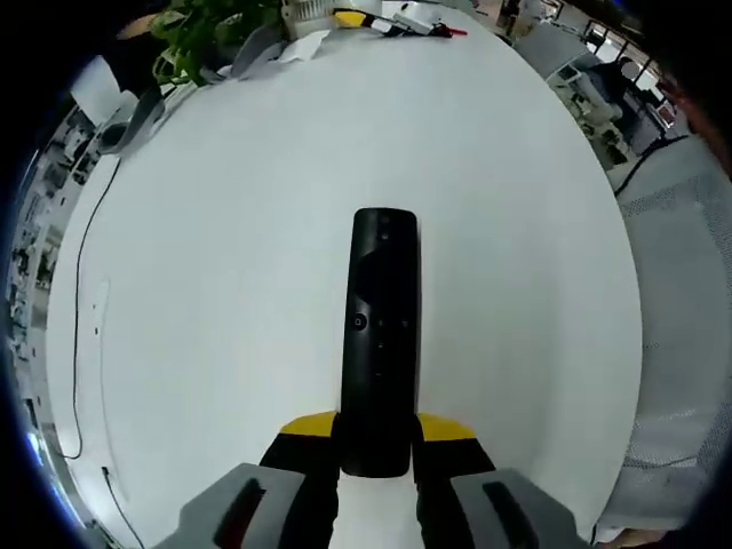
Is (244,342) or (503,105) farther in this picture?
(503,105)

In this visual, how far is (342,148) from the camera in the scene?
164 millimetres

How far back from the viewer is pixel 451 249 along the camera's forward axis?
0.14 m

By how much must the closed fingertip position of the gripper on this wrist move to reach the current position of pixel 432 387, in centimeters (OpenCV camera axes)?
(3.3, 0.2, 0.2)

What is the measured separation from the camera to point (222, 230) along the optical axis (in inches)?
5.86

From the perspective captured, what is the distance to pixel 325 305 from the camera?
0.447 feet

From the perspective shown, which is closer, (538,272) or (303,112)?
(538,272)

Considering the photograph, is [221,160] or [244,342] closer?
[244,342]

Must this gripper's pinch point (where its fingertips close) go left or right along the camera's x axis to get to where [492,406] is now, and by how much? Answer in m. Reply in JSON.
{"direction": "right", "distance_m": 0.071}

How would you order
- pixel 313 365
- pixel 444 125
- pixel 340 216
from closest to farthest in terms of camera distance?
1. pixel 313 365
2. pixel 340 216
3. pixel 444 125

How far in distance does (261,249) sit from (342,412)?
111 mm

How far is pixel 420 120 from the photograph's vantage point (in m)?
0.17

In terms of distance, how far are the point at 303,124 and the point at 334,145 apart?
5.0 centimetres

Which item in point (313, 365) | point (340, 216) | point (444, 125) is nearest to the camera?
point (313, 365)

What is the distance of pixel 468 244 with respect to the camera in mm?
145

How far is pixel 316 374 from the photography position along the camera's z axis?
12.8 centimetres

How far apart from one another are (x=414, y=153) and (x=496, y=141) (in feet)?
0.28

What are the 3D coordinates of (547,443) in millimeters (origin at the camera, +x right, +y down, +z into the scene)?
(119, 106, 114)

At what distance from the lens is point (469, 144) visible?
0.17 meters

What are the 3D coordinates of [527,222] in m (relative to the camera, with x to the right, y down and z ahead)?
(0.111, -0.052, 0.150)

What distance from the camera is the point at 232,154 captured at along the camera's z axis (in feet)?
0.55

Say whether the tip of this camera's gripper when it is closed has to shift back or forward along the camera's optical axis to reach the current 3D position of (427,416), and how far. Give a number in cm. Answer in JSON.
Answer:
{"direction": "back", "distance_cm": 2.5}

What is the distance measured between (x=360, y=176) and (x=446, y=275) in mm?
90

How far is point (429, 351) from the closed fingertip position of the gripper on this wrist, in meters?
0.04

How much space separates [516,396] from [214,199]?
10.44 inches

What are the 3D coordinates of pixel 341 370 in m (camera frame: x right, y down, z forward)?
(-0.020, 0.043, 0.128)

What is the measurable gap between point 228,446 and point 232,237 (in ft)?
0.48
